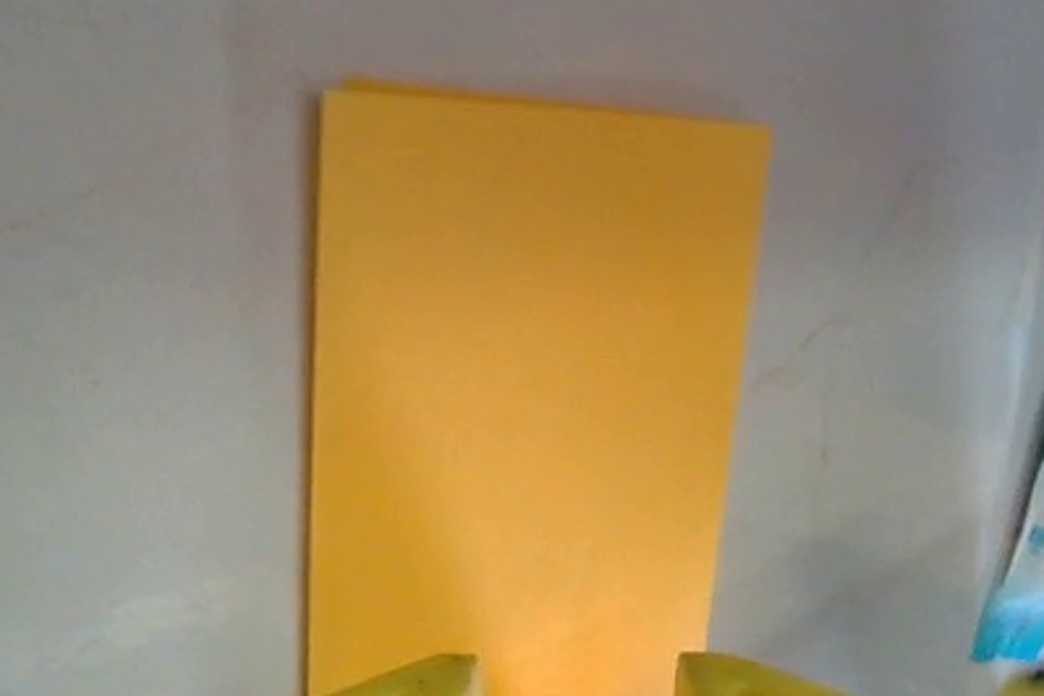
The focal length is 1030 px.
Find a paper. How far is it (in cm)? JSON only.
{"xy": [524, 375], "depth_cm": 16.8}
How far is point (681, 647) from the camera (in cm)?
22.0
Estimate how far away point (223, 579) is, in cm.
13.1
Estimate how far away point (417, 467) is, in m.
0.153
